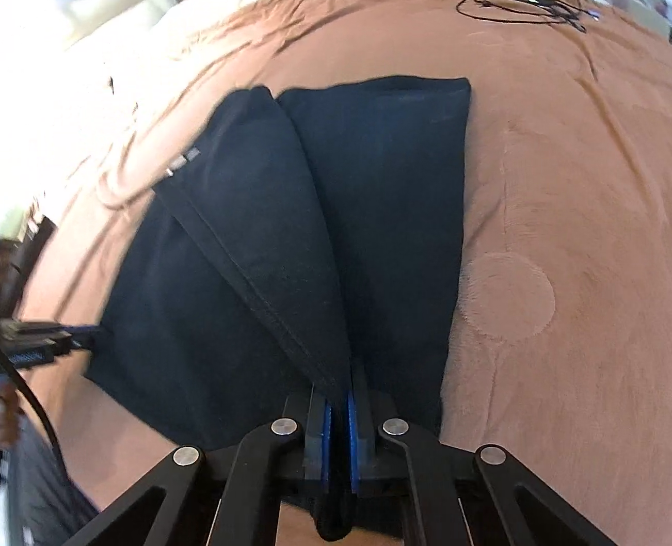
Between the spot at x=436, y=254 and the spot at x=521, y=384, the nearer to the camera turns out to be the spot at x=521, y=384.
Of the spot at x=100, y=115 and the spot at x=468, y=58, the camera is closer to the spot at x=468, y=58.
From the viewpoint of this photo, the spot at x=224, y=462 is 68mm away.
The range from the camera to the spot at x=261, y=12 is 679mm.
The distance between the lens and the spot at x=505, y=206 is 226mm.
